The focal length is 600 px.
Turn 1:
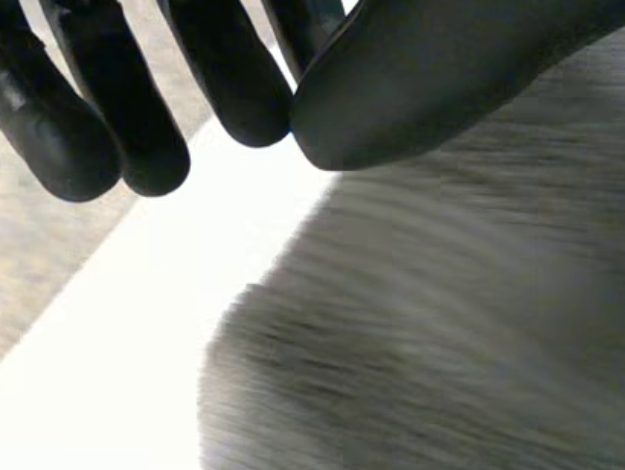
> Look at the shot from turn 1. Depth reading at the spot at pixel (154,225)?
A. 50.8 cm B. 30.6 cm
A. 50.8 cm
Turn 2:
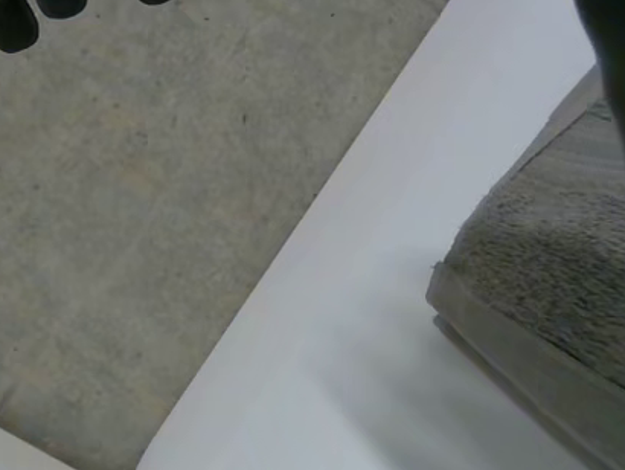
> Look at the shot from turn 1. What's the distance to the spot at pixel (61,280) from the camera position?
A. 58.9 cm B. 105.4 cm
A. 58.9 cm
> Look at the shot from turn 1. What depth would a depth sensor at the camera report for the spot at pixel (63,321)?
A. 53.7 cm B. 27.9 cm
A. 53.7 cm
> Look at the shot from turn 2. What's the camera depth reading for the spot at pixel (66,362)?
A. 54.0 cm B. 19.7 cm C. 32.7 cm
A. 54.0 cm
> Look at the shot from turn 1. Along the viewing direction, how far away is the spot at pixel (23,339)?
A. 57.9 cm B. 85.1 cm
A. 57.9 cm
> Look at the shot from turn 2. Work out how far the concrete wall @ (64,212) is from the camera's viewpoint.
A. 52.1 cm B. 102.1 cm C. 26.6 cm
A. 52.1 cm
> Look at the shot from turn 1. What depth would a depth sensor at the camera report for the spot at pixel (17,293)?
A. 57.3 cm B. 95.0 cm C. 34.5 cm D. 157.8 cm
A. 57.3 cm
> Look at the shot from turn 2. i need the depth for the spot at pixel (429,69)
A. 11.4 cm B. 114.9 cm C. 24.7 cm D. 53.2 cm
D. 53.2 cm
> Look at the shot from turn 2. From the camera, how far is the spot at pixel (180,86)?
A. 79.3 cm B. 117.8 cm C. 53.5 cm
C. 53.5 cm
